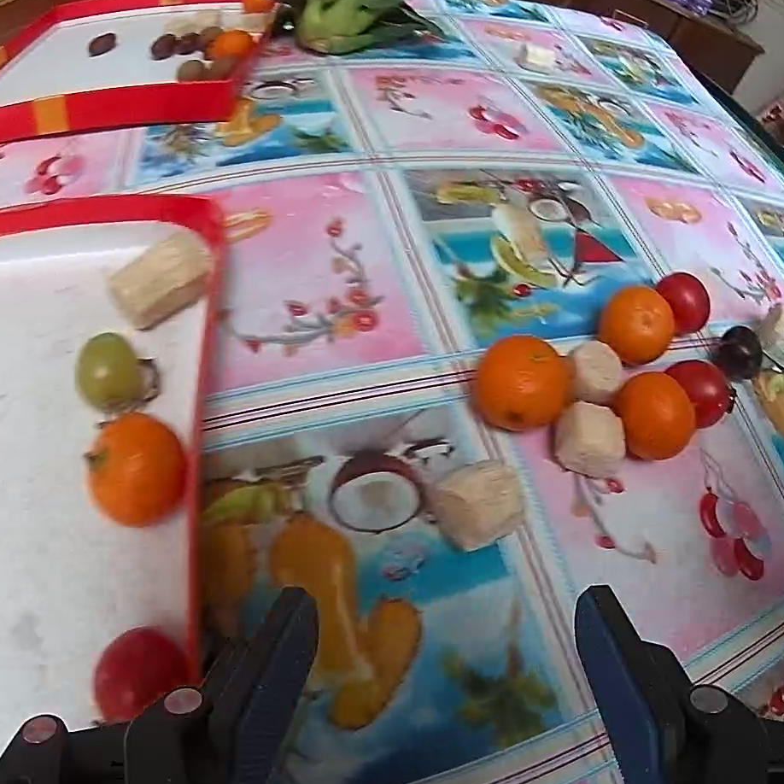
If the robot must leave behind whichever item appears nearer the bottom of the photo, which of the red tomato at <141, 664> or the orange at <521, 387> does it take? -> the orange
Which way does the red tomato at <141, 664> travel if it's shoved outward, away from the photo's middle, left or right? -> left
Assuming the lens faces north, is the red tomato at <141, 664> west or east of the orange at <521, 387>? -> west
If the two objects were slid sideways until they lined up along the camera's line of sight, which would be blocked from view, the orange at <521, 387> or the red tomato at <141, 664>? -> the orange
